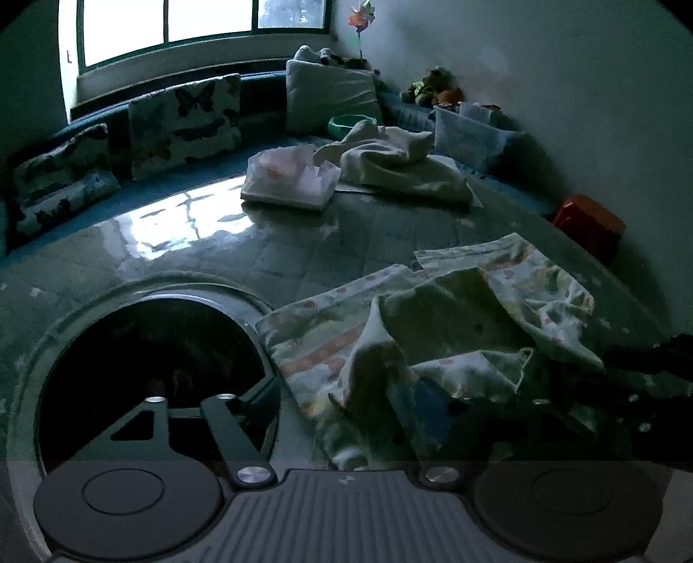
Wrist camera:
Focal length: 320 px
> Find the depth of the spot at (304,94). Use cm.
153.5 centimetres.
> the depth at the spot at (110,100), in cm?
121.9 centimetres.
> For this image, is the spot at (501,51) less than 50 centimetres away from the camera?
No.
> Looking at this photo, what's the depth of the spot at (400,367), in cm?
17.7 centimetres.
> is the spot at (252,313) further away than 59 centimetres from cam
No.
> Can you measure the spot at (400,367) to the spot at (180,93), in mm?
1740 millimetres.
